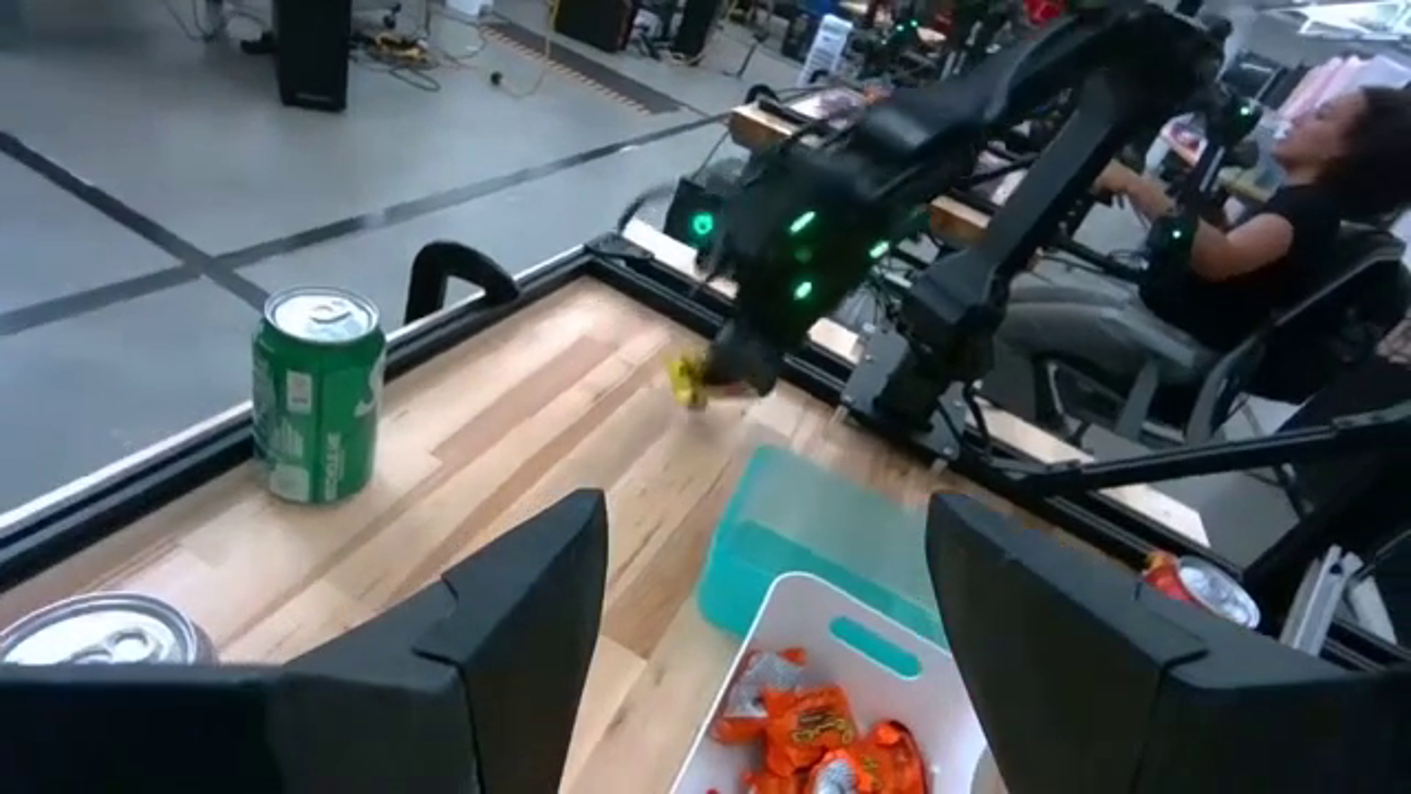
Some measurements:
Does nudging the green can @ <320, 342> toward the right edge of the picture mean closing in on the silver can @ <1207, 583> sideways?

yes

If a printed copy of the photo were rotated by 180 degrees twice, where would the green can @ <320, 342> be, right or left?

left

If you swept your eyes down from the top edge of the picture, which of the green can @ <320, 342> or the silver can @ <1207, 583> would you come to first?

the green can

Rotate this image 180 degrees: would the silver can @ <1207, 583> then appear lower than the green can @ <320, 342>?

no

